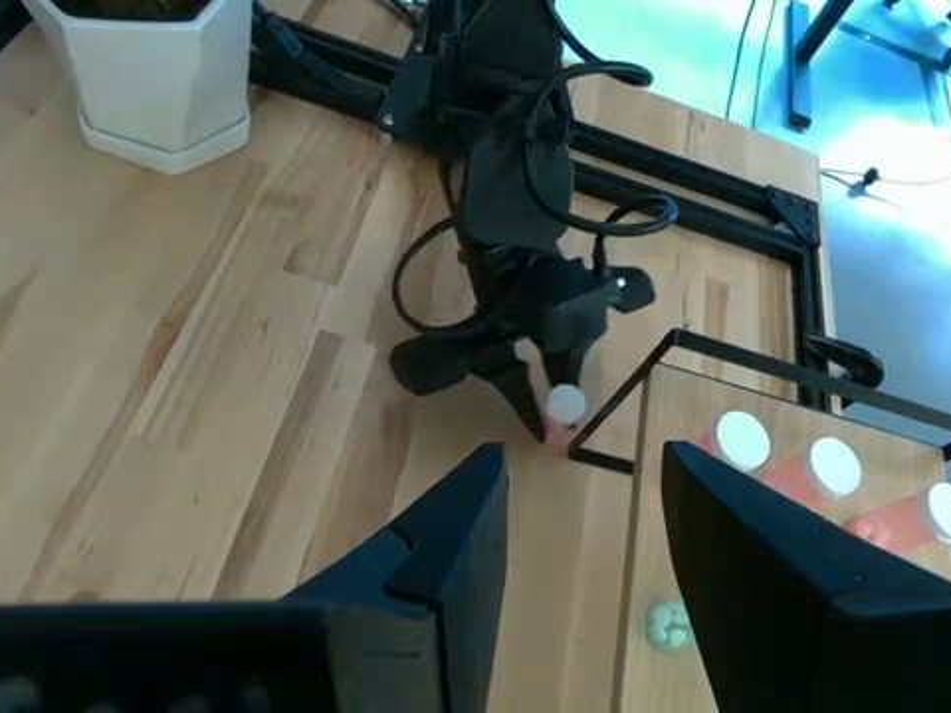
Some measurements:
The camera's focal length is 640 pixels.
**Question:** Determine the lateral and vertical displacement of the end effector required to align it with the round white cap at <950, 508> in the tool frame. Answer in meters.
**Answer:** Go 0.186 meters right and 0.117 meters down.

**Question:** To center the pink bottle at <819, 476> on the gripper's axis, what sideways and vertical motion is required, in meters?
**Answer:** Shift 0.119 meters right and 0.098 meters down.

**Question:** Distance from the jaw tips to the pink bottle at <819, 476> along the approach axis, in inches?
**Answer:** Roughly 6.2 inches ahead of the tips.

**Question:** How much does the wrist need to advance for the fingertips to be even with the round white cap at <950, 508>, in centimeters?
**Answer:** About 16.1 centimeters along the axis.

